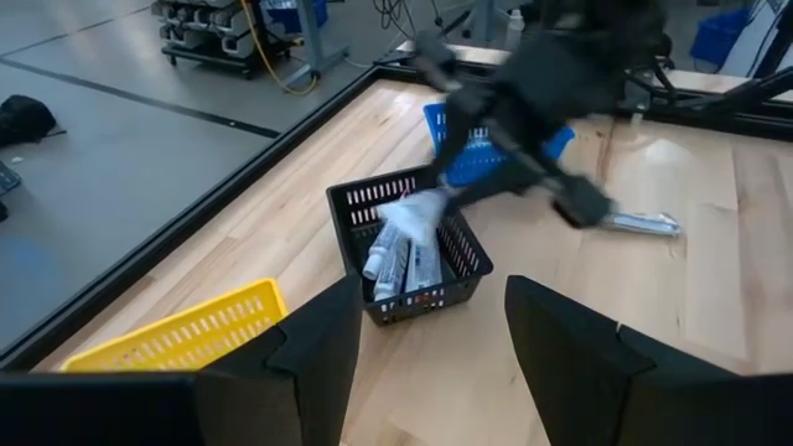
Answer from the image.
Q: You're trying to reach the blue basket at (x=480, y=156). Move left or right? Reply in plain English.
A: The side of the gripper that the blue basket at (x=480, y=156) is on is the right.
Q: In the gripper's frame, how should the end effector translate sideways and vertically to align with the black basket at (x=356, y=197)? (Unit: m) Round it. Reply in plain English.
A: To center the black basket at (x=356, y=197) on the tool axis, the gripper moves 0.06 m to the left and 0.06 m down.
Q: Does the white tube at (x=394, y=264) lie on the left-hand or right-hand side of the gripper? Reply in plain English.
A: The white tube at (x=394, y=264) lies to the gripper's left.
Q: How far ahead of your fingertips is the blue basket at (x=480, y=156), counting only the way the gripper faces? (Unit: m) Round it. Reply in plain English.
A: The forward offset of the blue basket at (x=480, y=156) from the gripper's fingertips along the approach axis is 0.35 m.
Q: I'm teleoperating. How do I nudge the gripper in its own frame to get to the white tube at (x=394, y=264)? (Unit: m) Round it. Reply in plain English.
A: Measured from the fingertips in the tool frame, the white tube at (x=394, y=264) lies 0.02 m to the left, 0.10 m down and 0.23 m forward.
